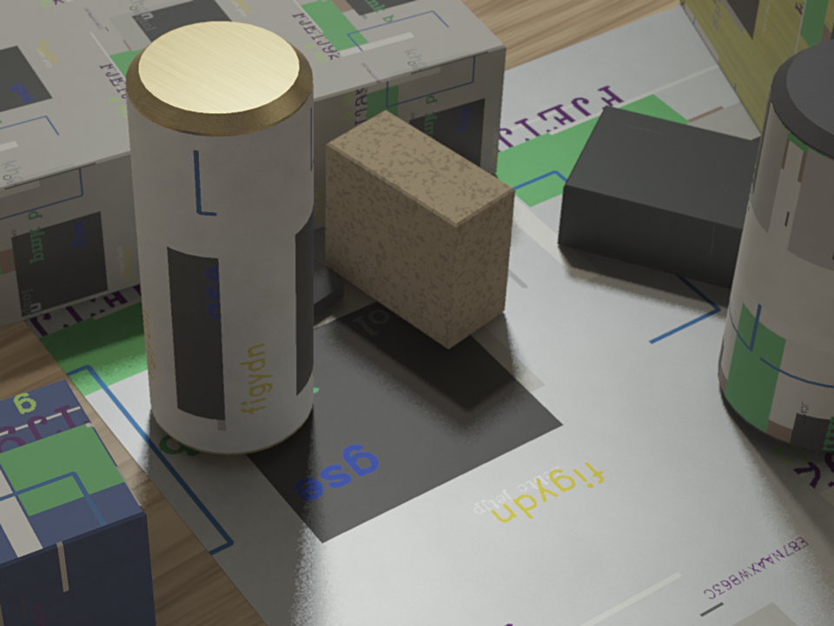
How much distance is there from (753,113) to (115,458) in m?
0.297

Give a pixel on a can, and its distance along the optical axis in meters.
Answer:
[225, 233], 0.557 meters

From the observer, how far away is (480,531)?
0.602 metres

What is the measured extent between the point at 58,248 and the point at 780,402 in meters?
0.243

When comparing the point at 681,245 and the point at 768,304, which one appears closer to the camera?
the point at 768,304

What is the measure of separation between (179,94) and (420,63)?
0.165 meters

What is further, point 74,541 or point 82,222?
point 82,222

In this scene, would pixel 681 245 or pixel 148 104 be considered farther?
pixel 681 245

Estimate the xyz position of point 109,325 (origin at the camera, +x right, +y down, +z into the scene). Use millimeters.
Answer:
(-105, 4, 666)

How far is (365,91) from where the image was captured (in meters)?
0.678

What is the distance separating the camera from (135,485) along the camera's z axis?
61.2cm

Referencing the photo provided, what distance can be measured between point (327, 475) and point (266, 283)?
0.249ft

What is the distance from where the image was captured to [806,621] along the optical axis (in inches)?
22.84

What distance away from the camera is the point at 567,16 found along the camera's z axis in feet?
2.687

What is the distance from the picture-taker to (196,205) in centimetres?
55.0

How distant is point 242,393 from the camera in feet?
1.968

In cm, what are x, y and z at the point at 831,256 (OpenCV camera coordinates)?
(12.3, -1.7, 57.6)

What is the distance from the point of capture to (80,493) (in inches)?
20.45
